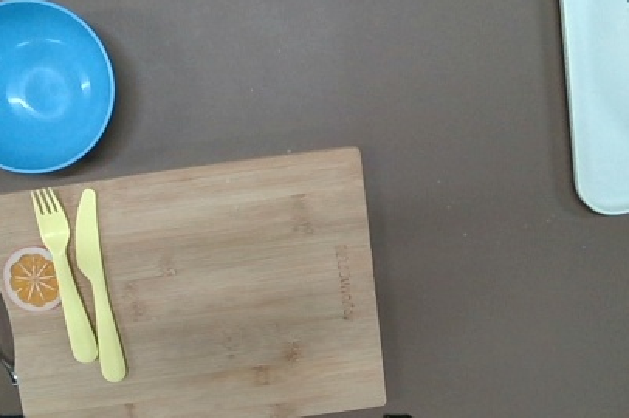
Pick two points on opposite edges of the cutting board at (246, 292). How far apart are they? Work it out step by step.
True size ≈ 32.3 cm
Edge pixels: (11, 324), (374, 275)
Size in the image = √((374 − 11)² + (324 − 275)²) = 366 px
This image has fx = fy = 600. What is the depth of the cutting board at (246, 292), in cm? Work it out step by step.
Depth = focal length × true size / size in the image = 600 × 32.3 / 366 = 53.0 cm
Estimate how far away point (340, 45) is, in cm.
51.5
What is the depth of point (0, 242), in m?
0.521
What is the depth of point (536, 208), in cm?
53.4
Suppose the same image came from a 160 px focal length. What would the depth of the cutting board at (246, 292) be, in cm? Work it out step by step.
Depth = focal length × true size / size in the image = 160 × 32.3 / 366 = 14.1 cm
